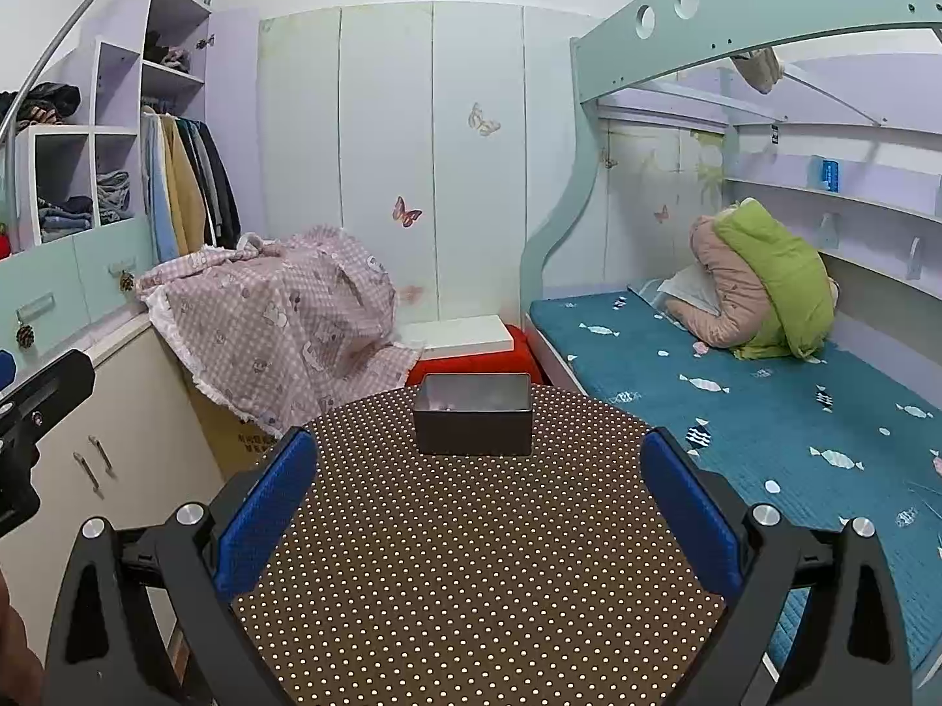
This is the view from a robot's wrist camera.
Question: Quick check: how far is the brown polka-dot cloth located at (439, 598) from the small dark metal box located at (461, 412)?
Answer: 21.8 centimetres.

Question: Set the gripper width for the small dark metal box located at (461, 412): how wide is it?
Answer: 13.9 centimetres.

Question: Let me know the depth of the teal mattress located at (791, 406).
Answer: 90.7 centimetres.

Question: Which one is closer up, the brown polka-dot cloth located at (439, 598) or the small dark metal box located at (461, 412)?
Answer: The brown polka-dot cloth.

